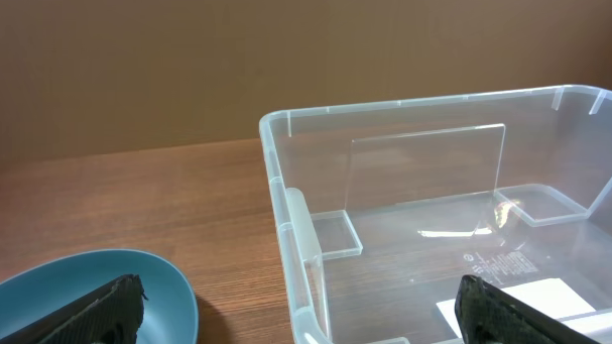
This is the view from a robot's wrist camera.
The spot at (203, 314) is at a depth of 285 millimeters.
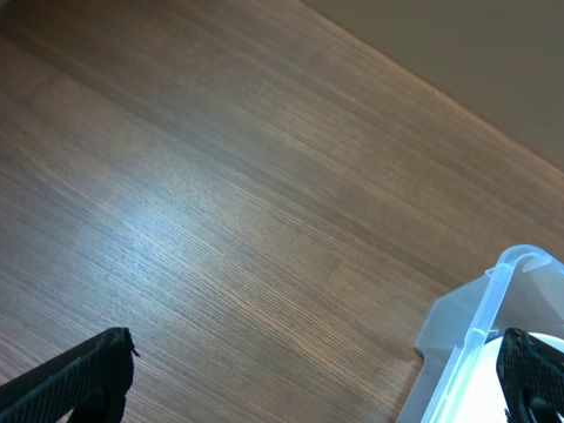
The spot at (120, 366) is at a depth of 94 millimeters.
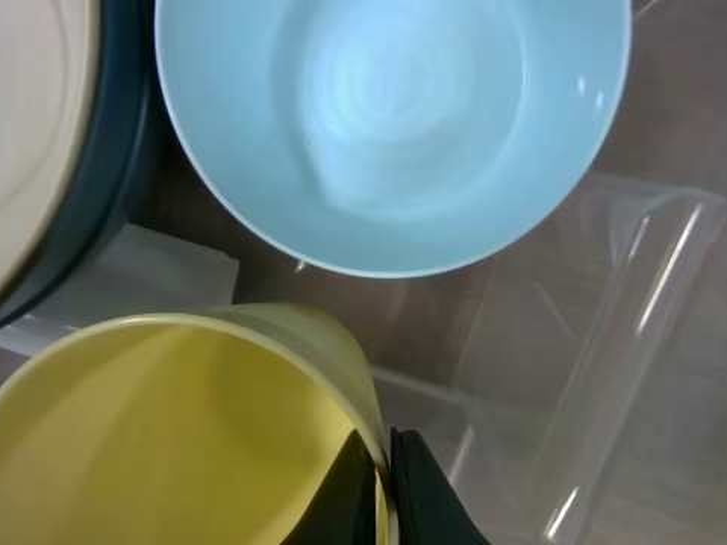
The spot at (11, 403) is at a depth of 100 millimeters.
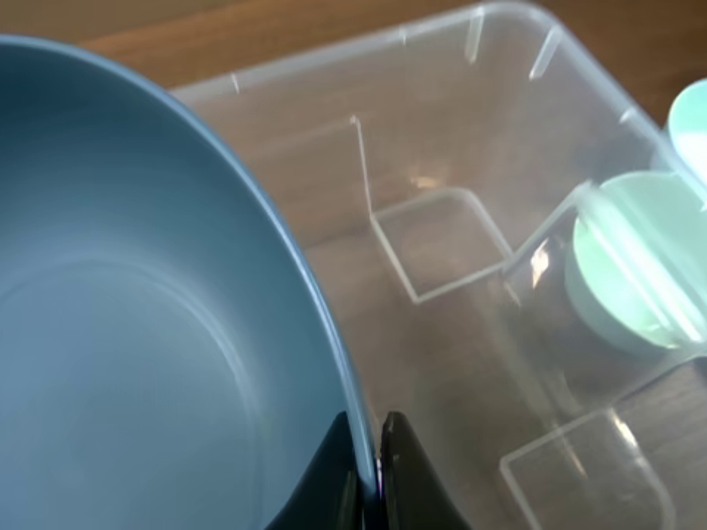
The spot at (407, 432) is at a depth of 82 millimeters.
